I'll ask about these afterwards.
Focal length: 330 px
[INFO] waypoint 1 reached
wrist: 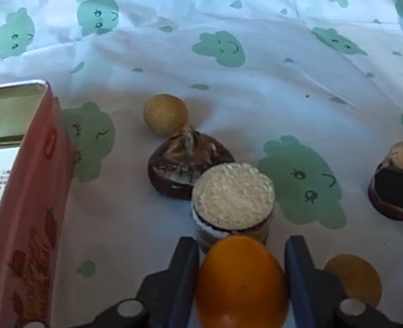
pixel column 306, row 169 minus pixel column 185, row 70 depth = -7 cm
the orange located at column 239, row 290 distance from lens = 10 cm
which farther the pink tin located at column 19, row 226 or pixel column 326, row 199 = Pixel column 326, row 199
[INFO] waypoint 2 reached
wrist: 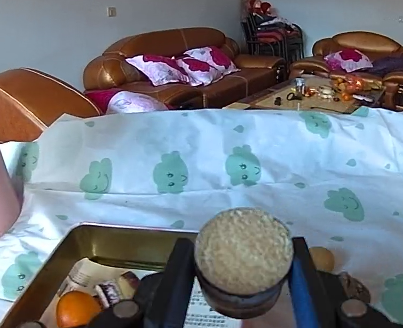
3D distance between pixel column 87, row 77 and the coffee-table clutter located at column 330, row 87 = 192 cm
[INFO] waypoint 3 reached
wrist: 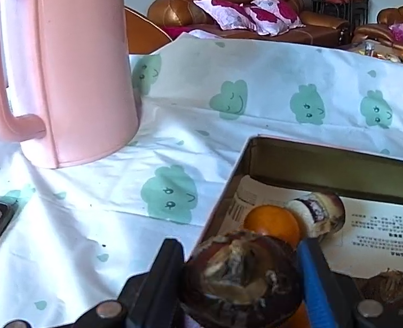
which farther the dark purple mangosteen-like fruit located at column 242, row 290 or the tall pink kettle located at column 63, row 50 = The tall pink kettle
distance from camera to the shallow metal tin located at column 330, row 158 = 24 cm
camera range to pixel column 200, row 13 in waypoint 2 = 368 cm
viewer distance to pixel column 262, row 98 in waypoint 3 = 39 cm
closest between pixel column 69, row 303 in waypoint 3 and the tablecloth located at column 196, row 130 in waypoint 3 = Pixel column 69, row 303 in waypoint 3
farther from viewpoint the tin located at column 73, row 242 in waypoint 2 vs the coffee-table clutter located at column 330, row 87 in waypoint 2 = The coffee-table clutter
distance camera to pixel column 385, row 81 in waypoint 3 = 38 cm
